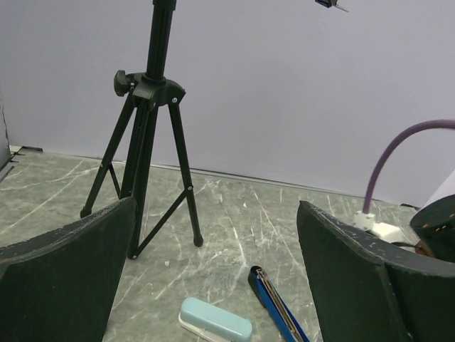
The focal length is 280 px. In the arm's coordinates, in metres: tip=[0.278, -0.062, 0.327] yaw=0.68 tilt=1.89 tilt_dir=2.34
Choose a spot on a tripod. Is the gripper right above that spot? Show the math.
Tripod: at (158, 89)
Where the gripper would land: below the picture
Offset right in the picture ≈ -0.070 m
Offset up in the picture ≈ 0.179 m
Picture right, in the arm's axes = (cos(yaw), sin(yaw)) = (cos(0.68), sin(0.68)) = (0.778, 0.629)
Picture up, in the arm's axes = (-sin(yaw), cos(yaw)) = (-0.629, 0.778)
Move = offset right * picture right + offset up * picture up = -0.070 * (0.778, 0.629) + 0.179 * (-0.629, 0.778) = (-0.167, 0.095) m
Goal = tip + move = (0.278, -0.062) + (-0.167, 0.095) = (0.111, 0.033) m
Length of the move = sqrt((-0.167)^2 + 0.095^2) = 0.192 m
Lined up (within 0.02 m)? 0.192 >= 0.02, so no
